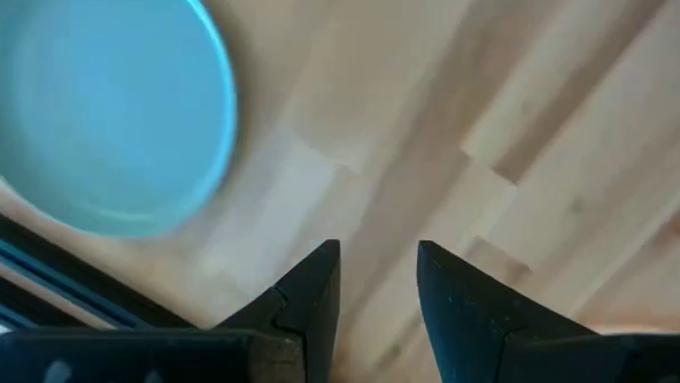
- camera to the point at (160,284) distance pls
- 29 centimetres
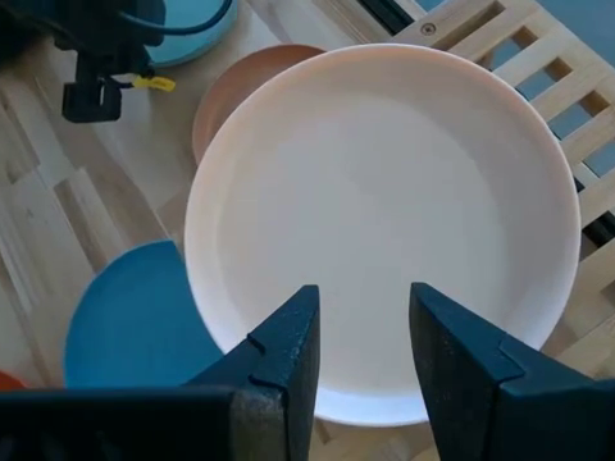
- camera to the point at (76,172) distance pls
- 49 centimetres
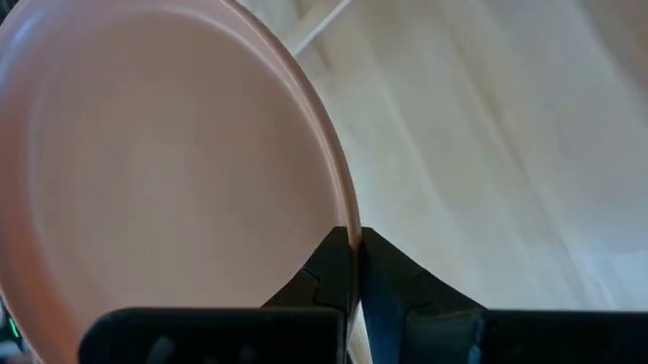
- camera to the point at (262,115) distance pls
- 12 centimetres
